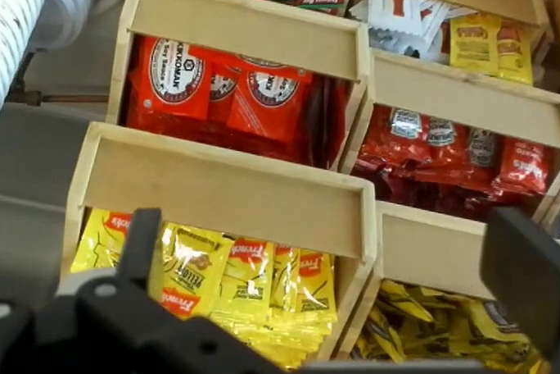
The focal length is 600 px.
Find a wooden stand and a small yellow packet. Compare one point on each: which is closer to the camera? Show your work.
Wooden stand: at (218, 189), depth ≈ 33.0 cm
Small yellow packet: at (472, 29), depth ≈ 50.5 cm
Compare the depths: 33.0 < 50.5
Closer to the camera: wooden stand
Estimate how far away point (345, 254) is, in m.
0.323
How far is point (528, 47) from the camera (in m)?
0.505
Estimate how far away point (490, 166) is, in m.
0.446
